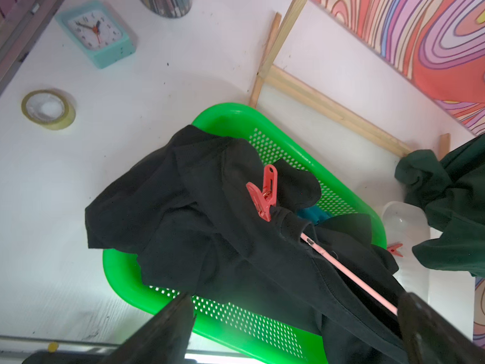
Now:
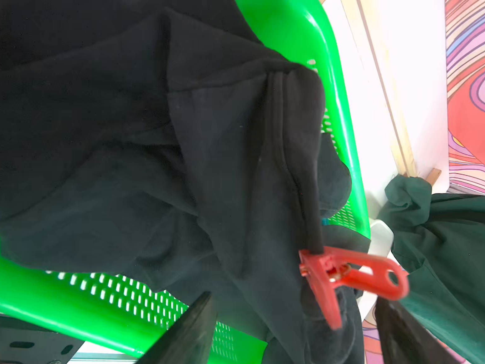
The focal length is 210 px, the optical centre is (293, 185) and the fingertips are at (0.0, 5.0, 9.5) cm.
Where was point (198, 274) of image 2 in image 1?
[240, 278]
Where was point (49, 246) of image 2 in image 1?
[158, 270]
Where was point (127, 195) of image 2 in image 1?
[184, 237]
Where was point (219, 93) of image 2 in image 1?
[200, 168]
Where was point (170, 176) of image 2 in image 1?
[197, 216]
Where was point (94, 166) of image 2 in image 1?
[165, 223]
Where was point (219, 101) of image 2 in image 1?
[200, 171]
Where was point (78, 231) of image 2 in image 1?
[168, 260]
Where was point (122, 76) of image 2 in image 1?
[163, 181]
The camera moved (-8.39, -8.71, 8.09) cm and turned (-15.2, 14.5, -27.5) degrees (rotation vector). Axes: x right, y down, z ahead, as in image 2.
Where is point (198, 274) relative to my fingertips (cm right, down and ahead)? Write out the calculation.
Same point in image 1: (240, 278)
Lens distortion: small
Without the rotation = (240, 278) rotated by (15.2, -14.5, 27.5) degrees = (158, 177)
Parallax in y = 177 - 274 = -97 px
Pixels from centre = 177 - 185 = -8 px
Depth = (focal length × move down - pixels from centre × move ahead) / parallax = (210 × (-8.71) - (-8) × 8.09) / (-97) = (-1829.1 - (-64.72)) / (-97) = -1764.38 / (-97) = 18.2 cm
Right of the camera ≈ -8.2 cm
Down from the camera ≈ 7.3 cm
Offset = (right, down, depth) - fingertips = (-8.2, 7.3, 18.2) - (0.0, 5.0, 9.5) = (-8.2, 2.3, 8.7) cm
Is that point where the fingertips would close? no
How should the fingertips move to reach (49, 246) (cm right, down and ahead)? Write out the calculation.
Same point in image 1: (158, 270)
Lens distortion: small
Without the rotation = (158, 270) rotated by (15.2, -14.5, 27.5) degrees = (56, 126)
Parallax in y = 126 - 246 = -120 px
Pixels from centre = 126 - 185 = -59 px
Depth = (focal length × move down - pixels from centre × move ahead) / parallax = (210 × (-8.71) - (-59) × 8.09) / (-120) = (-1829.1 - (-477.31)) / (-120) = -1351.79 / (-120) = 11.3 cm
Right of the camera ≈ -13.1 cm
Down from the camera ≈ 3.1 cm
Offset = (right, down, depth) - fingertips = (-13.1, 3.1, 11.3) - (0.0, 5.0, 9.5) = (-13.1, -1.9, 1.8) cm
Is that point where the fingertips would close? no
